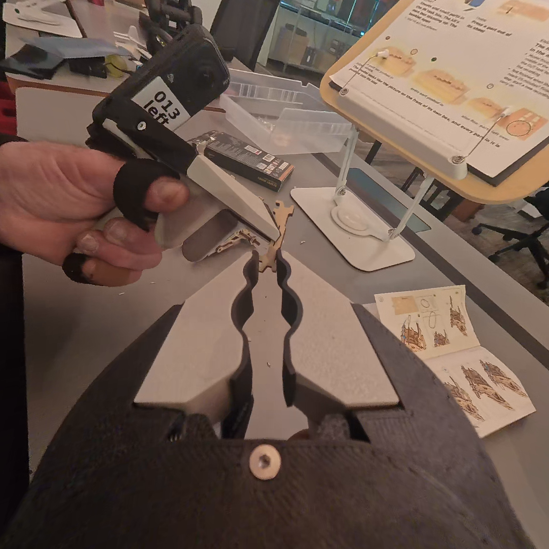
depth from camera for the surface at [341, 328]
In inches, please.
About 3.3 inches.

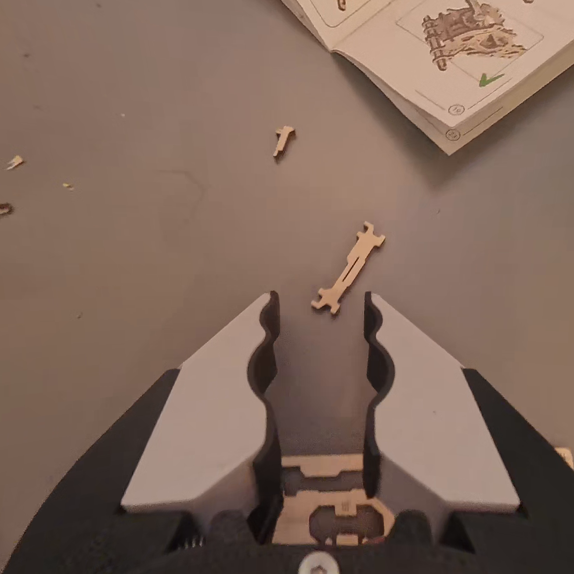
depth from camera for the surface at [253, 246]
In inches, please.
About 7.0 inches.

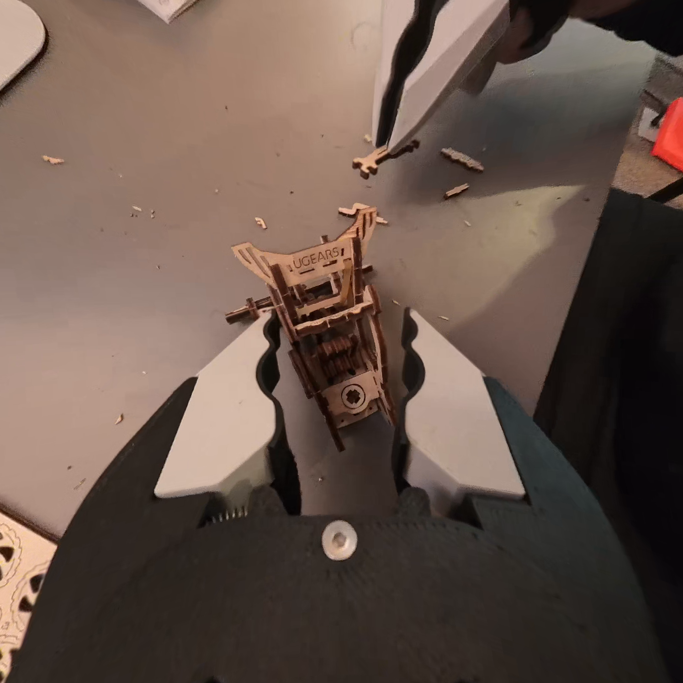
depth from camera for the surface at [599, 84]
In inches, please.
About 9.3 inches.

